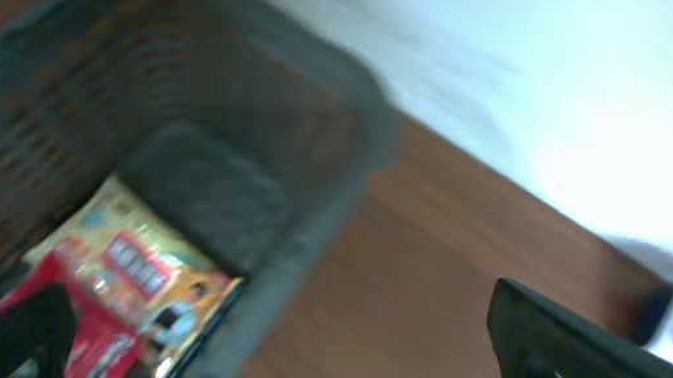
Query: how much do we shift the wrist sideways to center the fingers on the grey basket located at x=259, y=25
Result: left 22 mm
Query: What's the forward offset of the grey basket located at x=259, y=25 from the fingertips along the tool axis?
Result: 313 mm
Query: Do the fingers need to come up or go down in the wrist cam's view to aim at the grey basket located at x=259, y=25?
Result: up
